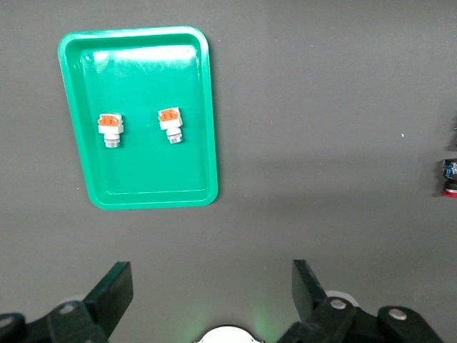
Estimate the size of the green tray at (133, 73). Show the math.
Actual size ≈ 33.3 cm
Edges: (132, 29), (143, 208)
Size in pixels = √((143 − 132)² + (208 − 29)²) = 179 px
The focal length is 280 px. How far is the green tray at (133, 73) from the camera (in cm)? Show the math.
Distance from the camera = focal length × actual size / size in pixels = 280 × 33.3 / 179 = 52.1 cm
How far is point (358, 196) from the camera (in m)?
0.584
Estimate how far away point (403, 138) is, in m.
0.547
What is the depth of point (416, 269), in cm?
63.4
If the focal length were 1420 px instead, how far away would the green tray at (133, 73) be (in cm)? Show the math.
Distance from the camera = focal length × actual size / size in pixels = 1420 × 33.3 / 179 = 264.2 cm
